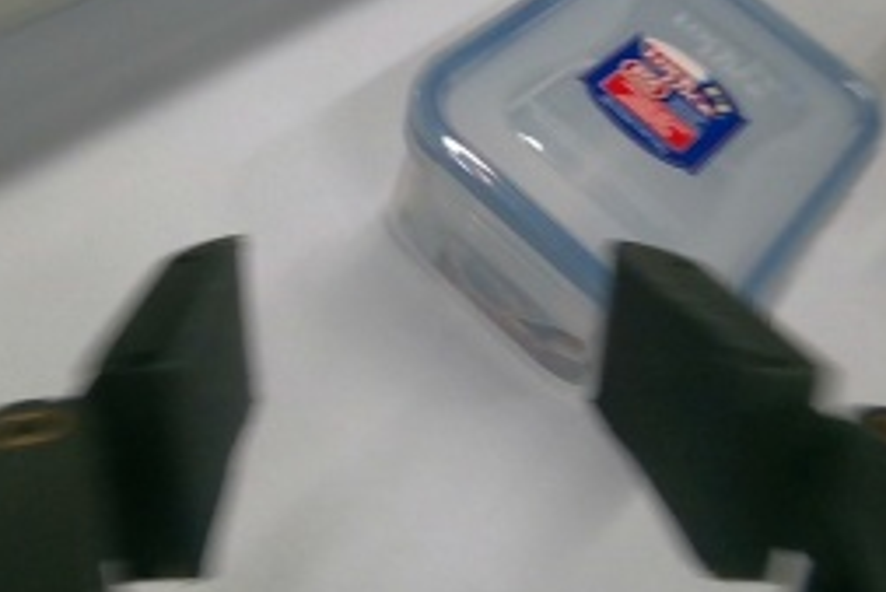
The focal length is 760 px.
narrower than 20cm, the container seen at (639,138)?
A: Yes B: No

A

What distance separates the container seen at (639,138) from the camera?
A: 9.9cm B: 18.0cm C: 59.5cm D: 32.7cm

B

